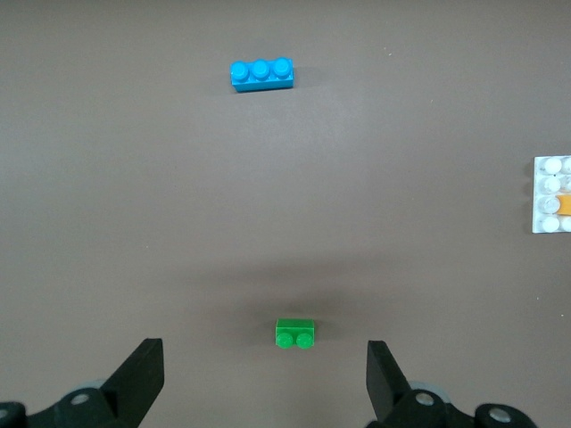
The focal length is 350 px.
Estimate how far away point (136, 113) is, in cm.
56.4
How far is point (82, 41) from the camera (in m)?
0.554
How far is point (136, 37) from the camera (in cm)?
55.3
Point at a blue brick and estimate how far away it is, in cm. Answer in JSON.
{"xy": [260, 73], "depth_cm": 50.8}
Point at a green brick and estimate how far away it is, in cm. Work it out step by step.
Pixel: (294, 333)
Endpoints: (275, 333), (314, 333)
Span in pixels = 314 - 275 = 39 px
True span: about 6.3 cm
Distance = focal length * true span / span in pixels = 350 * 6.3 / 39 = 56.5 cm
